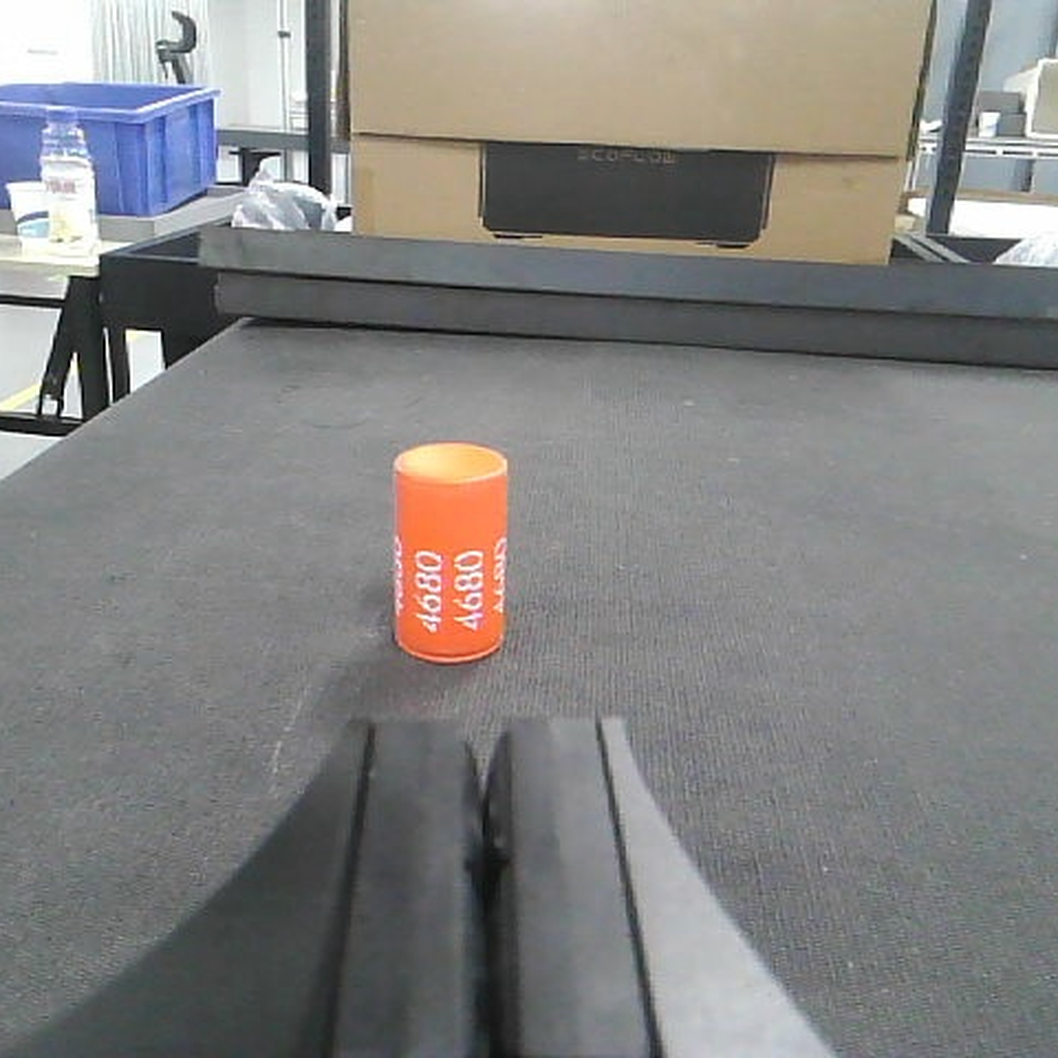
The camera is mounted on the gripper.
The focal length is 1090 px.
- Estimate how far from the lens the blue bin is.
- 151.4 cm
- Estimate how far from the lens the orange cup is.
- 40.7 cm
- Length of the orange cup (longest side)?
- 8.7 cm
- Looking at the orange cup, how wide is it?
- 4.3 cm
